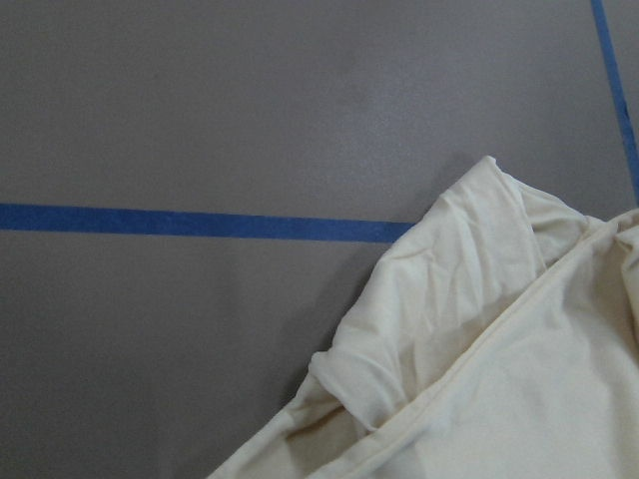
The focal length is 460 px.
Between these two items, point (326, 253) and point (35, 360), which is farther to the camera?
point (326, 253)

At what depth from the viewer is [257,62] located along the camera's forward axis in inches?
8.26

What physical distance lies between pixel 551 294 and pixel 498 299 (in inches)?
1.01

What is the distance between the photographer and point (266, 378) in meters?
0.178

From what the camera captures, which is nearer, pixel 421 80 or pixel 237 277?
pixel 237 277

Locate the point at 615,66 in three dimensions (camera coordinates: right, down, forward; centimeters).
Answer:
(17.9, -10.7, 28.0)

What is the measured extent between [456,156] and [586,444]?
0.467 ft

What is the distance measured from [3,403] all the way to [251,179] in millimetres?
118

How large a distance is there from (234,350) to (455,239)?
105 mm

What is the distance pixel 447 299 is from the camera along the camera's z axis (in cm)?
19.7

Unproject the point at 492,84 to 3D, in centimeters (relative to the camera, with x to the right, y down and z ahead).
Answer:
(9.2, -8.4, 24.8)

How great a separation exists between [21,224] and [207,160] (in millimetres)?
71

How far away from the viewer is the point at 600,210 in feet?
0.813

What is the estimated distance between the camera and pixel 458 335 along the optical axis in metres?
0.194

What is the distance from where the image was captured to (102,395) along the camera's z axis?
0.530 ft

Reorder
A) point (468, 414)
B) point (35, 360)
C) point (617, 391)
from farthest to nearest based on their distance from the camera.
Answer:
1. point (617, 391)
2. point (468, 414)
3. point (35, 360)

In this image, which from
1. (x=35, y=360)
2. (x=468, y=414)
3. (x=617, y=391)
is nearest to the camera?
(x=35, y=360)

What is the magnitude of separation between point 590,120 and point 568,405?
0.159 metres

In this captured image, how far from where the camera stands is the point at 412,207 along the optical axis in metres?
0.215

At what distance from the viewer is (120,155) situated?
183 millimetres

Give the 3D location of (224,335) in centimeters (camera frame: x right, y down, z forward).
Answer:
(-3.7, 3.6, 17.8)

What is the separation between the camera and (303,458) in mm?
171

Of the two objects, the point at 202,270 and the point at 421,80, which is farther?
the point at 421,80
